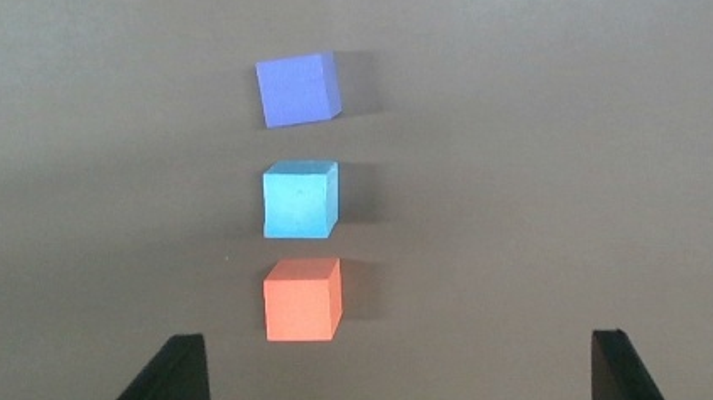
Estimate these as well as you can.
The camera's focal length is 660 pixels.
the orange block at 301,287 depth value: 0.617 m.
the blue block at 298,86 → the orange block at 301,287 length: 0.191 m.
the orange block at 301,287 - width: 0.072 m.
